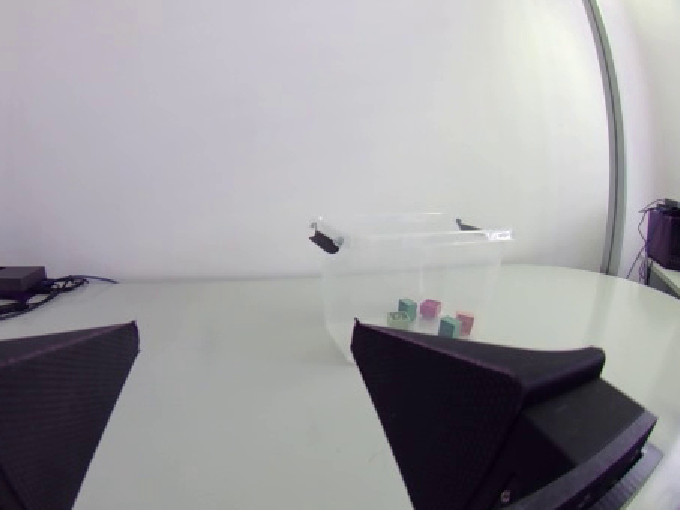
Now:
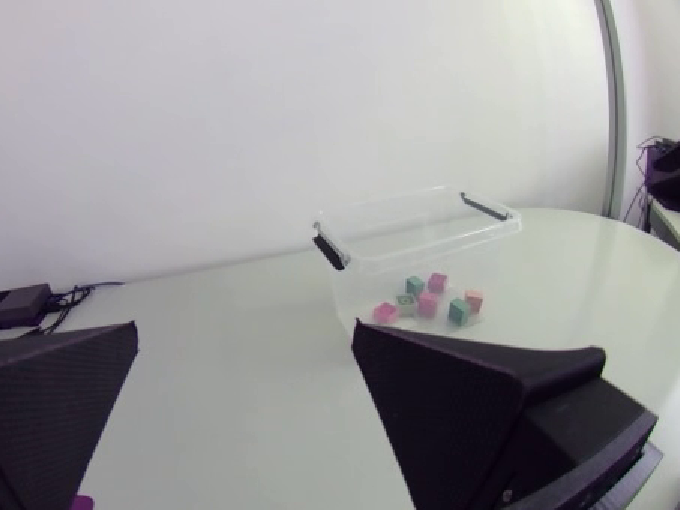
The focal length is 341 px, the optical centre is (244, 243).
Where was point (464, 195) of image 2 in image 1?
[460, 221]
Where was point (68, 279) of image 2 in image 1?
[63, 267]
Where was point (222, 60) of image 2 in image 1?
[249, 85]
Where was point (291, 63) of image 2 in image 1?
[311, 97]
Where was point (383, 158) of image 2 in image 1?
[387, 197]
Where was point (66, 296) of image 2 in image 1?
[59, 282]
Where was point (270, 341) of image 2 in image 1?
[254, 339]
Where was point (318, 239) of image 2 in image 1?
[315, 235]
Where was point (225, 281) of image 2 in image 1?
[218, 291]
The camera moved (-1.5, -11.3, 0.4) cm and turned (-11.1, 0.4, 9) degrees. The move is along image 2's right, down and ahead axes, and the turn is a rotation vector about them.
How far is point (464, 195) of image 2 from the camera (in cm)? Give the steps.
Match in image 1: (460, 221)
Lens distortion: too large to triangulate
Depth by eye ~ 48.8 cm
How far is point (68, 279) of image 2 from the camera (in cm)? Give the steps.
Match in image 1: (63, 267)
Lens distortion: too large to triangulate
Depth by eye ~ 82.3 cm
